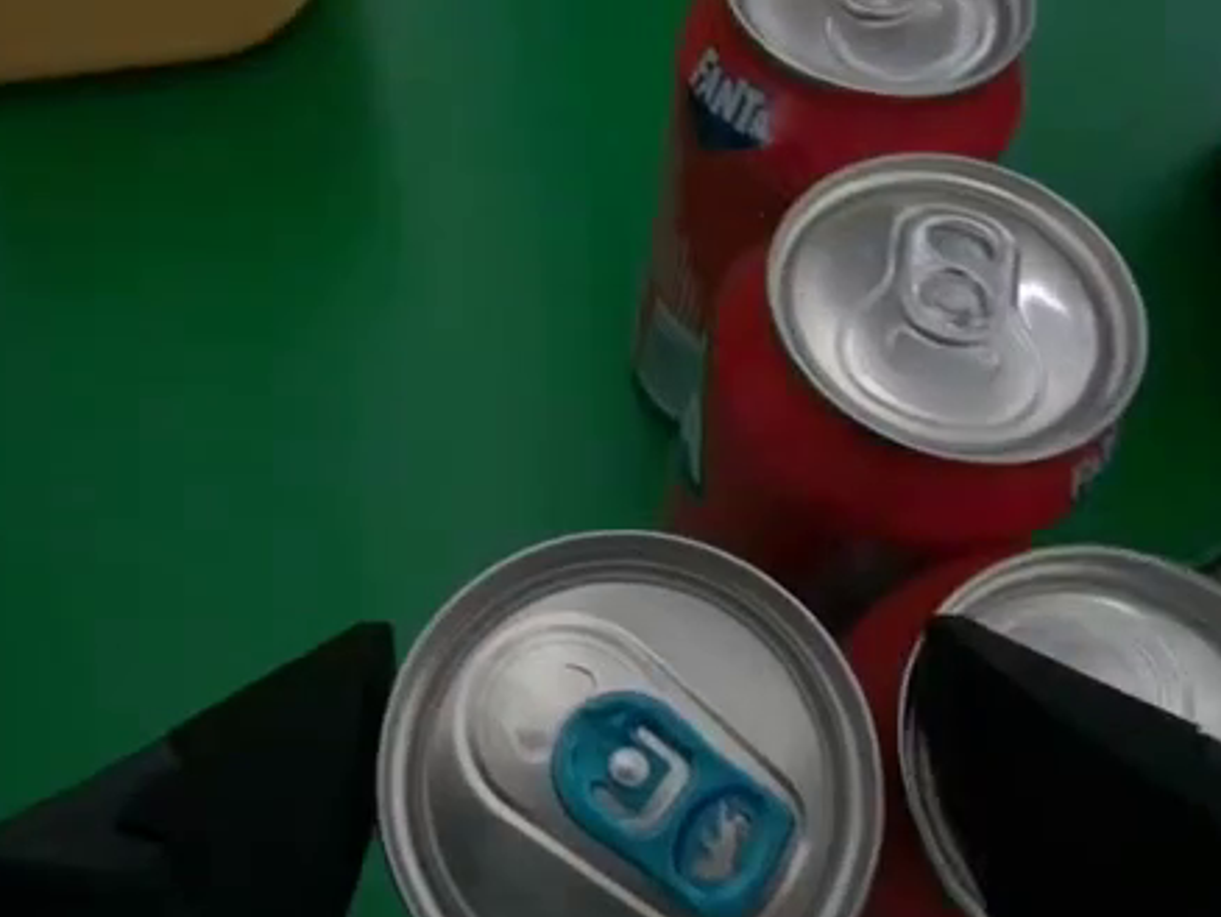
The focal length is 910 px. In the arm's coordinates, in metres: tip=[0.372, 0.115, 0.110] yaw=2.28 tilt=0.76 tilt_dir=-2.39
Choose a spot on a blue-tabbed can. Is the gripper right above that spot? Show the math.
Blue-tabbed can: pixel (631, 767)
Going straight down, the gripper lands at: (636, 655)
Gap right in the picture ≈ -0.002 m
Gap up in the picture ≈ -0.016 m
Picture right, in the arm's axes = (cos(yaw), sin(yaw)) = (cos(2.28), sin(2.28)) = (-0.651, 0.759)
Picture up, in the arm's axes = (-sin(yaw), cos(yaw)) = (-0.759, -0.651)
Move = gap right × picture right + gap up × picture up = -0.002 × (-0.651, 0.759) + (-0.016) × (-0.759, -0.651) = (0.013, 0.009) m
New position = tip + move = (0.372, 0.115) + (0.013, 0.009) = (0.385, 0.124) m
Distance to move = √(0.013² + 0.009²) = 0.016 m
Lined up (within 0.02 m)? 0.016 < 0.02, so yes
